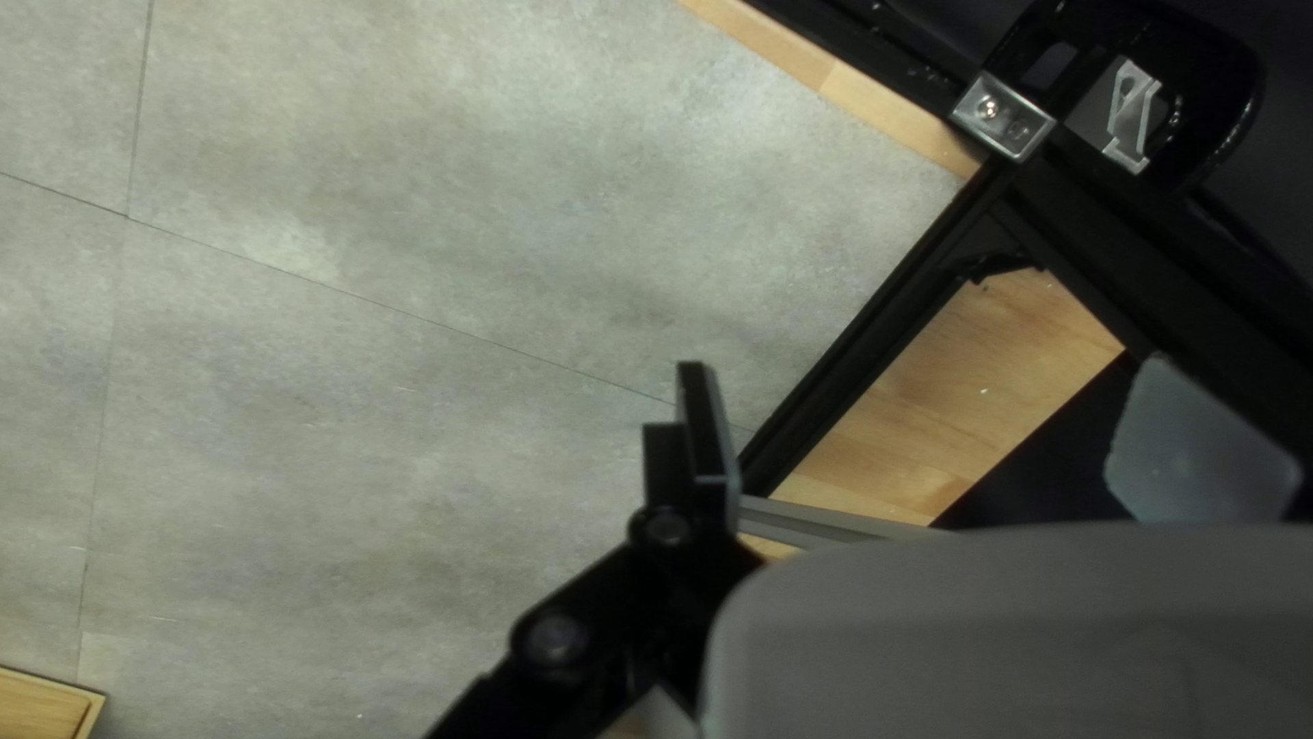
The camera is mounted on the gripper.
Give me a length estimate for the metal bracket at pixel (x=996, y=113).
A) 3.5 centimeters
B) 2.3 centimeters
A
